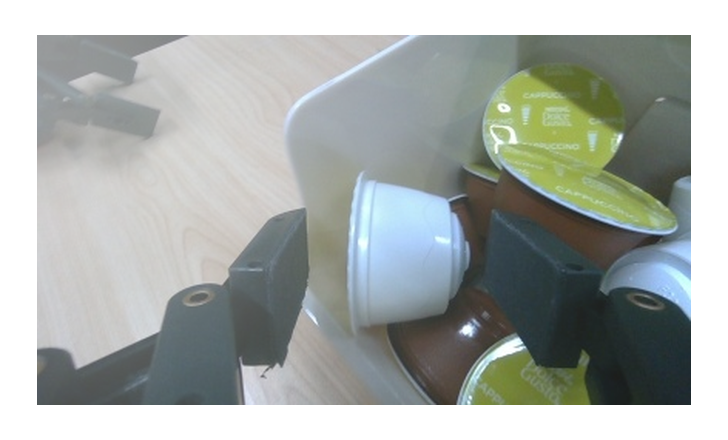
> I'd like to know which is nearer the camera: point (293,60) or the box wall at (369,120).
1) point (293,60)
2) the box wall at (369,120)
2)
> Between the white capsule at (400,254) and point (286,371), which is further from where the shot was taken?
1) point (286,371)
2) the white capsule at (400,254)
1)
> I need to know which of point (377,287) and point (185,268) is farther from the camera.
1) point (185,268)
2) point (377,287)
1)
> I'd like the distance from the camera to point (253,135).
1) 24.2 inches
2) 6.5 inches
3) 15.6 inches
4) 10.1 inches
4)
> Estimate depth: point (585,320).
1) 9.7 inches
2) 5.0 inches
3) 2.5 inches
3)
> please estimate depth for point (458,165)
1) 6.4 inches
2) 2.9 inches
1)
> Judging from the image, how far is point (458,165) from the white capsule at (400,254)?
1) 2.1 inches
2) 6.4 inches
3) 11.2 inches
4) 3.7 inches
4)
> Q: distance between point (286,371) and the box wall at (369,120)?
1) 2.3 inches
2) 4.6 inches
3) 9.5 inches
2)
